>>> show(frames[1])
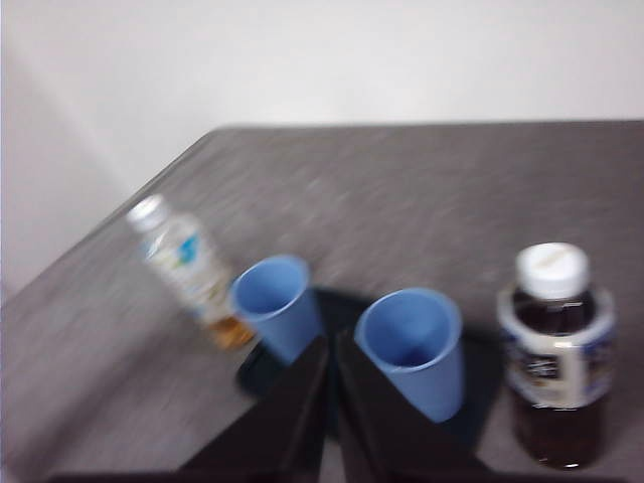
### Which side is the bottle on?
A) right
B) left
A) right

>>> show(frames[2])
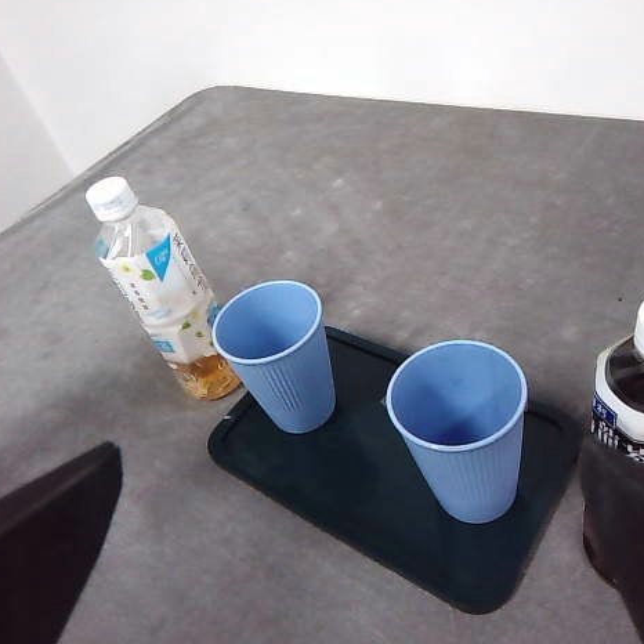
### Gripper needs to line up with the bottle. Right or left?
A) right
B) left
B) left

